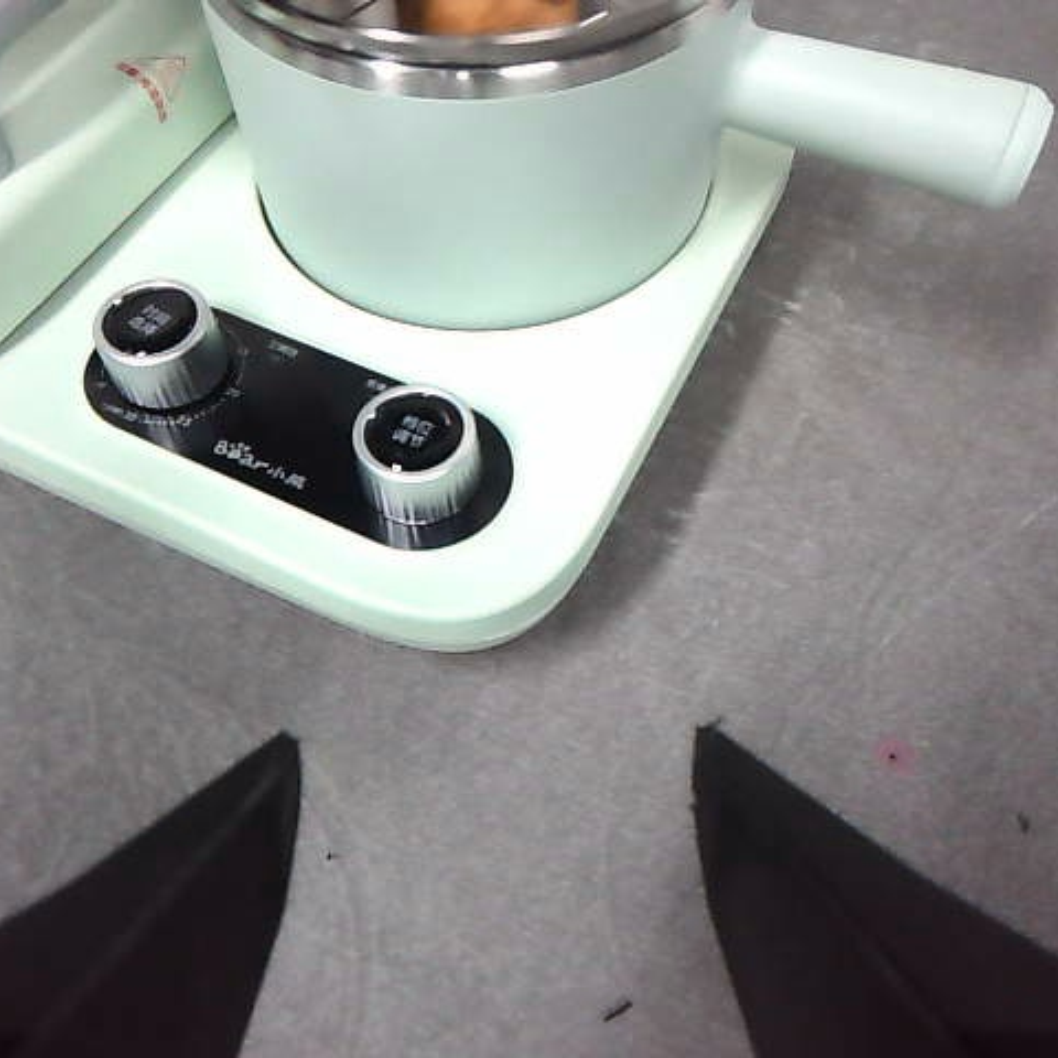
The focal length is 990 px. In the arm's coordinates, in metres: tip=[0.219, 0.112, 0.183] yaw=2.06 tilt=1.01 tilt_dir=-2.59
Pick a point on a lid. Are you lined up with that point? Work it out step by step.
Lid: at (353, 42)
Spot straight below the gripper: (545, 1020)
Error right in the picture ≈ -0.037 m
Error up in the picture ≈ 0.184 m
Picture right, in the arm's axes = (cos(yaw), sin(yaw)) = (cos(2.06), sin(2.06)) = (-0.470, 0.883)
Picture up, in the arm's axes = (-sin(yaw), cos(yaw)) = (-0.883, -0.470)
Move = error right × picture right + error up × picture up = -0.037 × (-0.470, 0.883) + 0.184 × (-0.883, -0.470) = (-0.145, -0.119) m
Target = tip + move = (0.219, 0.112) + (-0.145, -0.119) = (0.074, -0.007) m
Distance to move = √((-0.145)² + (-0.119)²) = 0.188 m
Lined up (within 0.02 m)? 0.188 ≥ 0.02, so no
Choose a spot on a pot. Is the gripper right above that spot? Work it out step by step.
Pot: at (457, 181)
Spot straight below the gripper: (545, 1020)
Error right in the picture ≈ -0.016 m
Error up in the picture ≈ 0.177 m
Picture right, in the arm's axes = (cos(yaw), sin(yaw)) = (cos(2.06), sin(2.06)) = (-0.470, 0.883)
Picture up, in the arm's axes = (-sin(yaw), cos(yaw)) = (-0.883, -0.470)
Move = error right × picture right + error up × picture up = -0.016 × (-0.470, 0.883) + 0.177 × (-0.883, -0.470) = (-0.149, -0.097) m
Target = tip + move = (0.219, 0.112) + (-0.149, -0.097) = (0.070, 0.015) m
Distance to move = √((-0.149)² + (-0.097)²) = 0.178 m
Lined up (within 0.02 m)? 0.178 ≥ 0.02, so no
